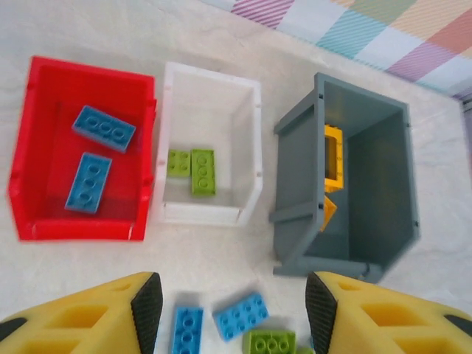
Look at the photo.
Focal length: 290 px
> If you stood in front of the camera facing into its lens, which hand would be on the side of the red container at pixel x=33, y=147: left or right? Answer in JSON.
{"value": "right"}
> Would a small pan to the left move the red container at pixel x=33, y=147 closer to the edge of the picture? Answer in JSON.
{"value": "no"}
